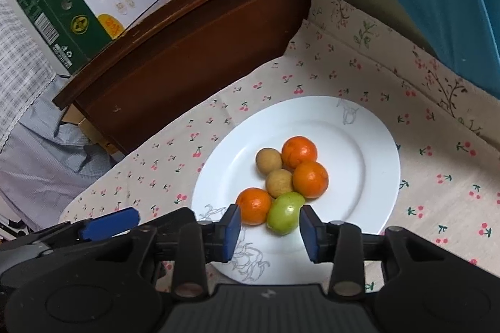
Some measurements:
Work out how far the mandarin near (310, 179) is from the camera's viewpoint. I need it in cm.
21.1 centimetres

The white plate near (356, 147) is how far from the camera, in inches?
9.3 inches

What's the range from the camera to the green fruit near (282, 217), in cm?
20.4 centimetres

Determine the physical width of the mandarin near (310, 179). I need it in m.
0.029 metres

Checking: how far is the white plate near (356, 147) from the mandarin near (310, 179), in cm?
6.0 centimetres

